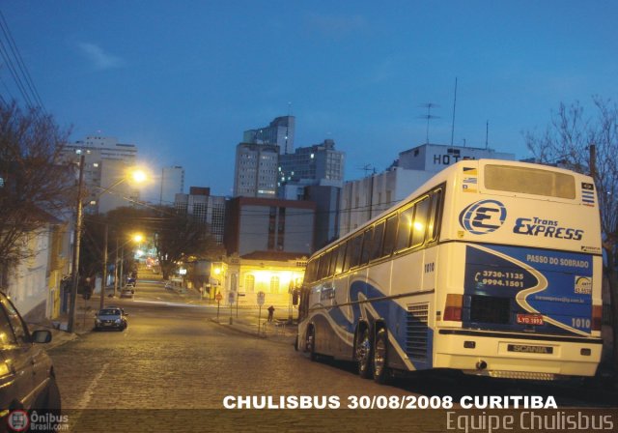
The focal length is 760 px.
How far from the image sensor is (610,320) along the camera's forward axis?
76.9 ft

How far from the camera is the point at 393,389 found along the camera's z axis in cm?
1466

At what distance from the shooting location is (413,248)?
44.6 ft

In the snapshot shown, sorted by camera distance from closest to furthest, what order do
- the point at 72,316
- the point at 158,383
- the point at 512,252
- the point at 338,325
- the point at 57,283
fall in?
the point at 512,252 → the point at 158,383 → the point at 338,325 → the point at 72,316 → the point at 57,283

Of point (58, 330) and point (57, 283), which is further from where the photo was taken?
point (57, 283)

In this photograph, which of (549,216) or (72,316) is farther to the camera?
(72,316)

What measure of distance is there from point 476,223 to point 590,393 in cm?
608

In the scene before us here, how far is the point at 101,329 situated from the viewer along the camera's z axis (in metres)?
46.4

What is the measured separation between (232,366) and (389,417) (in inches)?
339

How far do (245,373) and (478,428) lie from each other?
7915 mm

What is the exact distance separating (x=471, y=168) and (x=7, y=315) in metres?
7.54

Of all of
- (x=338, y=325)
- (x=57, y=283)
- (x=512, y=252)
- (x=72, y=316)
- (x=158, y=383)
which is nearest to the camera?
(x=512, y=252)

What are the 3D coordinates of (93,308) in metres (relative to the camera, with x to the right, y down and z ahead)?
(-21.61, 9.24, 76.00)

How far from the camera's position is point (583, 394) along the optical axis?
15.8 metres

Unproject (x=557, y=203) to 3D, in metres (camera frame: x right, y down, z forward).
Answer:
(4.05, -0.21, 12.38)

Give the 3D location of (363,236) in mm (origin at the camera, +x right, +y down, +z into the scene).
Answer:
(1327, 481, 18453)

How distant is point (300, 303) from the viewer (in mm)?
28781

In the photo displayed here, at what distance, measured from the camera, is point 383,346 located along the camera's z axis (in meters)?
15.3

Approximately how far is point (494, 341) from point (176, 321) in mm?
49203

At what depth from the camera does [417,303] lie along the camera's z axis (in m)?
13.0

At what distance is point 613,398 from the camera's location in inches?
591

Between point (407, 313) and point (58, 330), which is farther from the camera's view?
point (58, 330)

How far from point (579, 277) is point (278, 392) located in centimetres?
544
